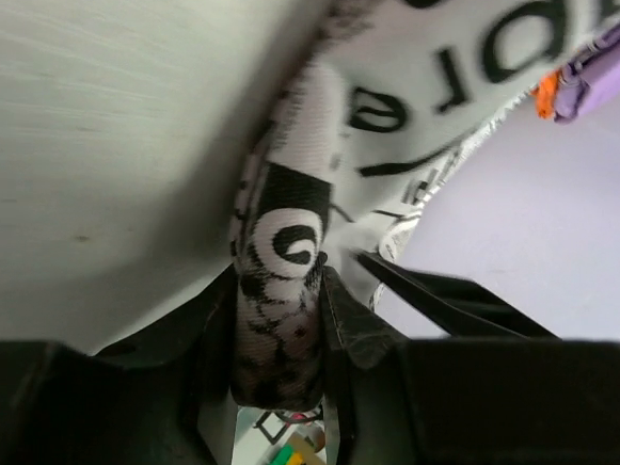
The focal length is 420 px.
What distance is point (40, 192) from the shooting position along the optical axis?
0.218 ft

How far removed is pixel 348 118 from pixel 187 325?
2.47 inches

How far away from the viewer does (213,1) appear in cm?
6.9

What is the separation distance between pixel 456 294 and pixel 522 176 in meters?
0.671

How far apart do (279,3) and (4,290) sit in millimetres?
75

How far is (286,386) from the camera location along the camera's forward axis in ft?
0.349

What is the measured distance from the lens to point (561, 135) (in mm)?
743

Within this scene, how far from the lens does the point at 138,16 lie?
0.060 m

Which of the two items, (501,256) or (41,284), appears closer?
(41,284)

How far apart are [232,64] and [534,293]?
2.785 ft

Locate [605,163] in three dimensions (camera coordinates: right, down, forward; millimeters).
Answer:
(509, -119, 727)

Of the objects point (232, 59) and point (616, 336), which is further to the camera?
point (616, 336)

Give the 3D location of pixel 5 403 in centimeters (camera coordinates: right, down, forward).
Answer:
(-2.4, 1.4, 3.2)

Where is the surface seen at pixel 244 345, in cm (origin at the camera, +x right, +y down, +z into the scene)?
(-1.6, 2.8, 10.5)

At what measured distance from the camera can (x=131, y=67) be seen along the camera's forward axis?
0.214ft

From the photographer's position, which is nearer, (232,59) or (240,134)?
(232,59)

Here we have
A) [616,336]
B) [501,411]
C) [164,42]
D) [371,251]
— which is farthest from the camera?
[616,336]

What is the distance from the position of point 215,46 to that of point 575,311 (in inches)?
34.75

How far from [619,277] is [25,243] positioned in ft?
2.955

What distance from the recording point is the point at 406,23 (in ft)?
0.292

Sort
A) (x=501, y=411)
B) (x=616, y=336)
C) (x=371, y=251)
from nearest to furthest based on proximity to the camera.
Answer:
(x=501, y=411), (x=371, y=251), (x=616, y=336)

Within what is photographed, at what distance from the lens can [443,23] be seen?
8.8cm

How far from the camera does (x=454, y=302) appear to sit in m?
0.176
